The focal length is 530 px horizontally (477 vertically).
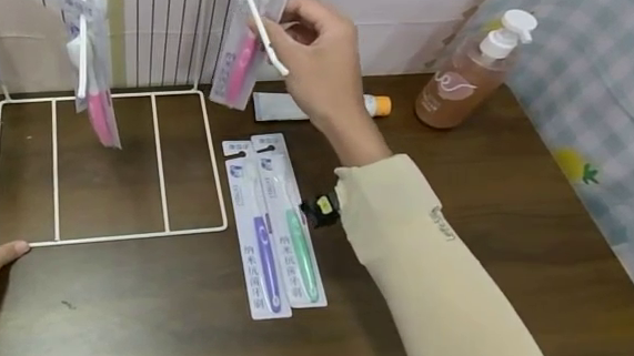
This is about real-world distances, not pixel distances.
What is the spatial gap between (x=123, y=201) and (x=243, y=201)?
0.136 metres

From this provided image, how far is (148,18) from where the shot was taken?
1.756 ft

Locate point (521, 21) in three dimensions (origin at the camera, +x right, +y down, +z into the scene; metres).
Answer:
(0.204, -0.180, 0.596)

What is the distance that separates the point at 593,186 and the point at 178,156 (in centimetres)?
50.5

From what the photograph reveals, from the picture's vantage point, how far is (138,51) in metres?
0.584

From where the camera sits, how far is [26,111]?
0.588 meters

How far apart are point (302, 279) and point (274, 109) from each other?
9.36 inches

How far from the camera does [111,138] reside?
497 millimetres

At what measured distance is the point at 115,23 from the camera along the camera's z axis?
53.1 centimetres

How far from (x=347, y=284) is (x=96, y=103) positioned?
33.8cm

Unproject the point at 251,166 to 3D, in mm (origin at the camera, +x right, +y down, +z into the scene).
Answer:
(-77, -15, 634)

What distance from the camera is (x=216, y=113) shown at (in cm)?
65.9

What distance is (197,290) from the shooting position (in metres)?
0.550

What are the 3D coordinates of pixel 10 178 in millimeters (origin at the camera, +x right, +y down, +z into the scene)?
(-341, 5, 541)

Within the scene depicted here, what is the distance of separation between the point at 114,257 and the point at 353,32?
13.58 inches

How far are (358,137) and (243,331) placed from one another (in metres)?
0.251

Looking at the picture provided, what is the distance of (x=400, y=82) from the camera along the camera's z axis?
0.771 m

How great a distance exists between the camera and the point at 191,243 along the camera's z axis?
1.883ft
